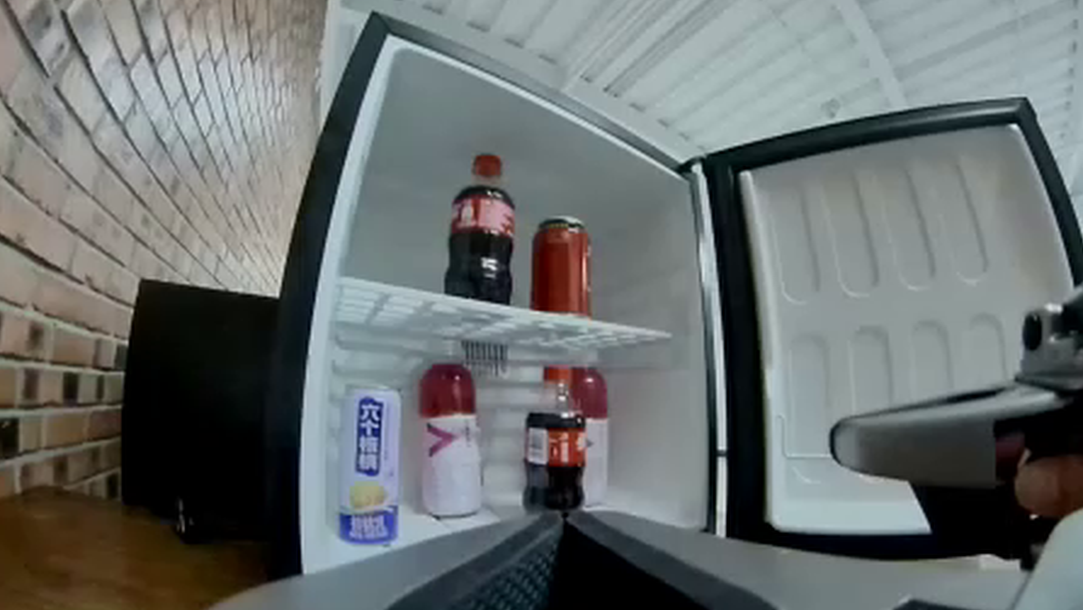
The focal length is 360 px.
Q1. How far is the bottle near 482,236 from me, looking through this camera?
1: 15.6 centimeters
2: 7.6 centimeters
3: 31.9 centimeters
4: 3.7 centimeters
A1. 3

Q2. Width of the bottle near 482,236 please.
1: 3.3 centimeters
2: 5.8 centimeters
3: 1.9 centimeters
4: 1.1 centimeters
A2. 2

